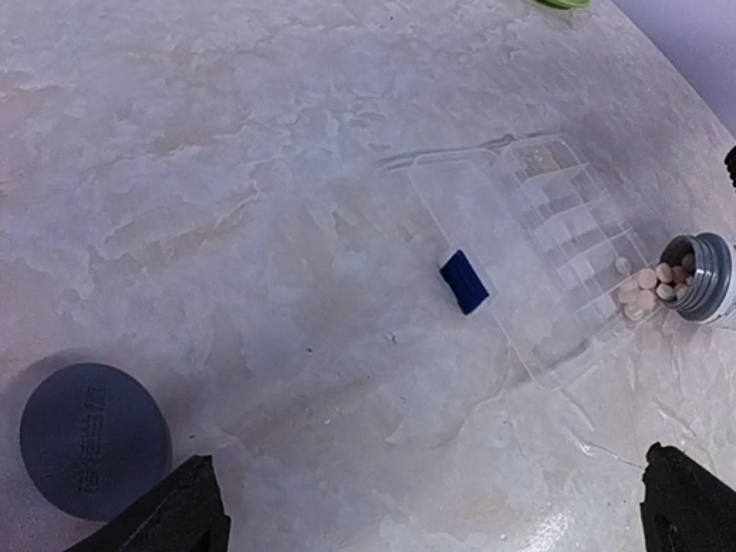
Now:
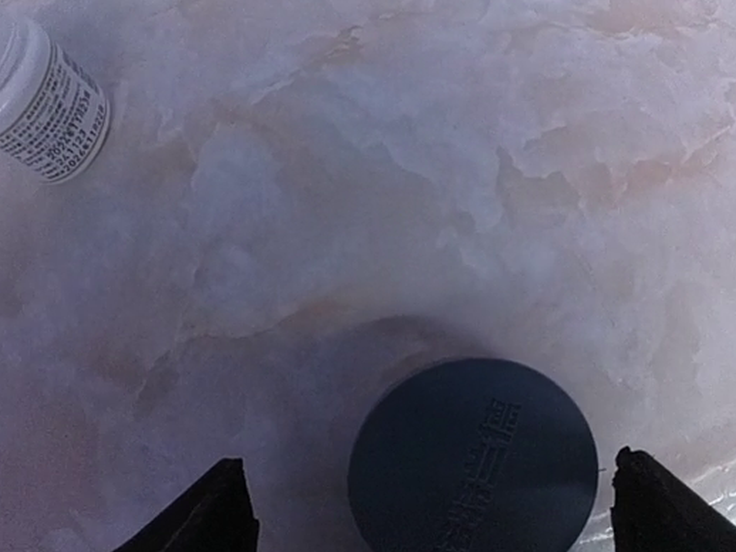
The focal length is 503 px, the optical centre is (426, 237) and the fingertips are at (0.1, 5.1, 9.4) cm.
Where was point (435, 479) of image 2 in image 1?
[67, 442]
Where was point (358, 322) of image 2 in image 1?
[20, 368]
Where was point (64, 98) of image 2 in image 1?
out of view
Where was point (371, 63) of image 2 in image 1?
[12, 205]
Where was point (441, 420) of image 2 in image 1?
[62, 404]
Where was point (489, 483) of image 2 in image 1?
[98, 439]
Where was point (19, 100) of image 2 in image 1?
out of view
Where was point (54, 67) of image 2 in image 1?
out of view
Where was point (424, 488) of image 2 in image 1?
[62, 449]
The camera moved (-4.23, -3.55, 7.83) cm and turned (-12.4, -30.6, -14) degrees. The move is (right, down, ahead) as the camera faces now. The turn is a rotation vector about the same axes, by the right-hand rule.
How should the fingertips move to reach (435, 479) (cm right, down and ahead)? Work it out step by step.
In image 1: (67, 442)
Lens distortion: large, but it has little effect on this depth
Corrected for the turn = (67, 442) rotated by (12.4, 30.6, 14) degrees = (371, 254)
Disparity in y = 254 - 479 = -225 px
Pixels from centre = 254 - 237 = 17 px
Depth = (focal length * move down - pixels from centre * move ahead) / disparity = (503 * (-3.55) - 17 * 7.83) / (-225) = (-1785.65 - 133.11) / (-225) = -1918.76 / (-225) = 8.5 cm
Right of the camera: about 0.2 cm
Down from the camera: about 4.5 cm
Offset = (right, down, depth) - fingertips = (0.2, 4.5, 8.5) - (0.1, 5.1, 9.4) = (0.1, -0.6, -0.9) cm
Would closing now pinch that exact spot? yes
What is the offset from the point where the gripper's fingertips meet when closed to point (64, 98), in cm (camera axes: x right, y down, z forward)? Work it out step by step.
In image 1: out of view, so can't triangulate
Depth: about 10.1 cm
Right of the camera: about -9.2 cm
Down from the camera: about -3.5 cm
Offset = (right, down, depth) - fingertips = (-9.2, -3.5, 10.1) - (0.1, 5.1, 9.4) = (-9.3, -8.6, 0.7) cm
Would closing now pinch that exact spot? no
